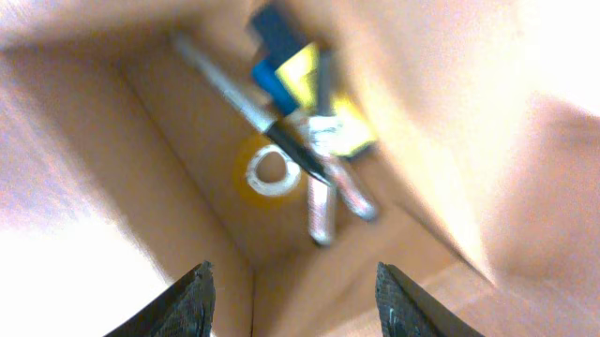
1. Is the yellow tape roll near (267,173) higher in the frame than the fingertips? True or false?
True.
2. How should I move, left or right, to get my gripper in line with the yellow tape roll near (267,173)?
left
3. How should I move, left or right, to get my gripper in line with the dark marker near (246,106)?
left
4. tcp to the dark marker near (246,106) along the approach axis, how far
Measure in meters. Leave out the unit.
0.138
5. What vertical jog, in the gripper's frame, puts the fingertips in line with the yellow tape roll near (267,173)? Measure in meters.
0.029 down
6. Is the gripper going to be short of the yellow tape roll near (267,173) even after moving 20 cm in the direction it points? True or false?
False.
